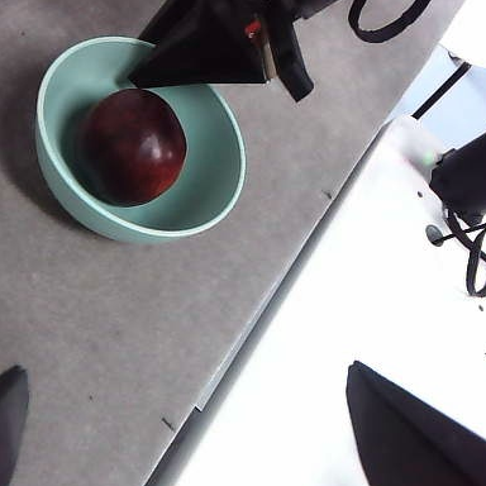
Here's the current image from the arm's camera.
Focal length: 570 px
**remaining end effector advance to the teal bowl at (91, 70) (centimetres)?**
23 cm

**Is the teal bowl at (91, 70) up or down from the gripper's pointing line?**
Up

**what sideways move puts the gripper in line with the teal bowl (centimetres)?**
Left 6 cm

